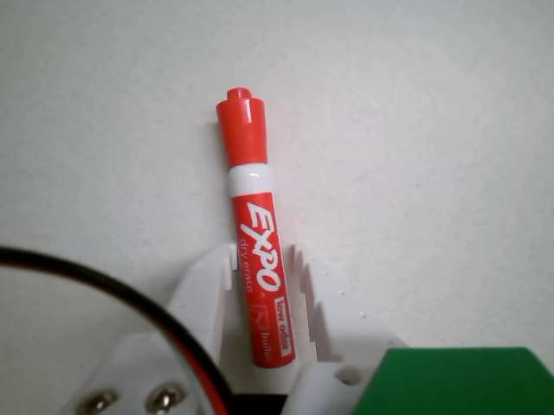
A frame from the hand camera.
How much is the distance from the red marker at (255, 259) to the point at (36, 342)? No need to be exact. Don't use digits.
eleven centimetres
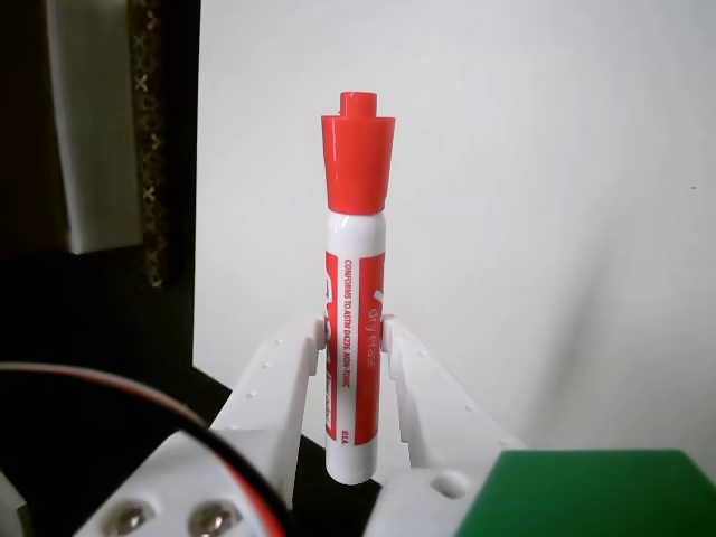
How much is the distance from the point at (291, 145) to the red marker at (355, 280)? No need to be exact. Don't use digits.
twenty-five centimetres
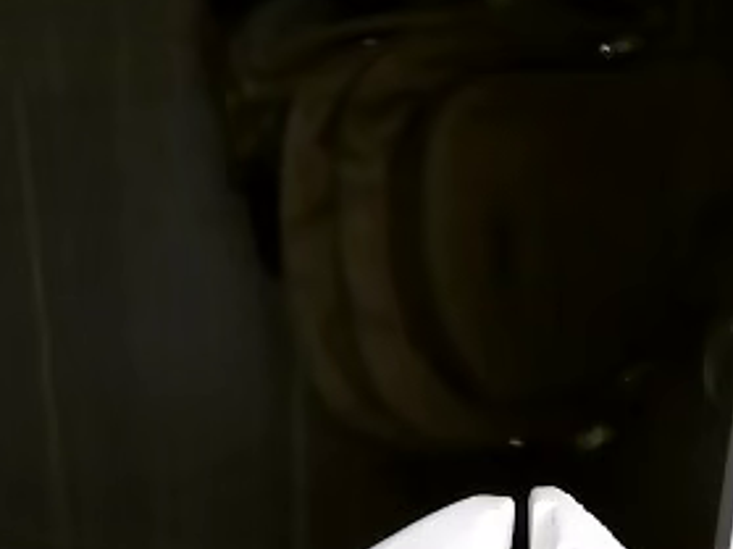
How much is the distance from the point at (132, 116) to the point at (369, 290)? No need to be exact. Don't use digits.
fifty-five centimetres
